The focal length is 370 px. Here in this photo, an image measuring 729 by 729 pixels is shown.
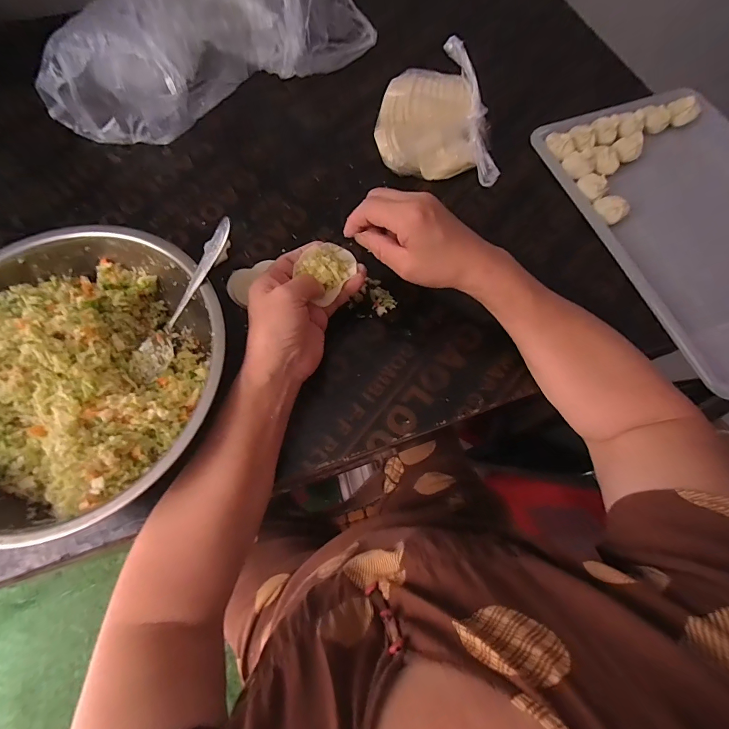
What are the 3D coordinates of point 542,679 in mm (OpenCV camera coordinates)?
(87, 153, 180)

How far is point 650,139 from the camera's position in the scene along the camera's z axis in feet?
1.527

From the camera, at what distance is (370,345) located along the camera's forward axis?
377mm

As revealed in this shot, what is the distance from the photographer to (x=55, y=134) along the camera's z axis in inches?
18.27

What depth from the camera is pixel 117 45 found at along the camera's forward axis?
334mm

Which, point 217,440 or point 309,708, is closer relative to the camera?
point 309,708

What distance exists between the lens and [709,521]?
0.216m

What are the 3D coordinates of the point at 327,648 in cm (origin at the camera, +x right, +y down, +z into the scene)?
(-2.4, 18.5, 24.0)

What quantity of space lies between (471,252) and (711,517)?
236 millimetres

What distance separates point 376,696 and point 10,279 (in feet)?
1.423

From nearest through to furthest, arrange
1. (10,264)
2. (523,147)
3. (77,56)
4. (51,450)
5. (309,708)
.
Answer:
(309,708) < (51,450) < (10,264) < (77,56) < (523,147)

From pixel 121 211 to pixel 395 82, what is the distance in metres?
0.357

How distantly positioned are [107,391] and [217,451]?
0.118 metres

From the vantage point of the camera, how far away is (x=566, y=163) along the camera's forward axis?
43.2 cm

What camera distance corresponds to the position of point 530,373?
35.3cm

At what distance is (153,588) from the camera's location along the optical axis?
253 millimetres

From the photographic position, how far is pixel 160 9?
1.401ft

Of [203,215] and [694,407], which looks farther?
[203,215]

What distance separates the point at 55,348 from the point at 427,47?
1.944 ft

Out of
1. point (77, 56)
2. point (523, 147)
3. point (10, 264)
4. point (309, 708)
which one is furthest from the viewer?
point (523, 147)

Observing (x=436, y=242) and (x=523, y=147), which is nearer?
(x=436, y=242)

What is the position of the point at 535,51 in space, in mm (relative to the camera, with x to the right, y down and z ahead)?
(241, -442, 521)

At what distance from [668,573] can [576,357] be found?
0.522 ft
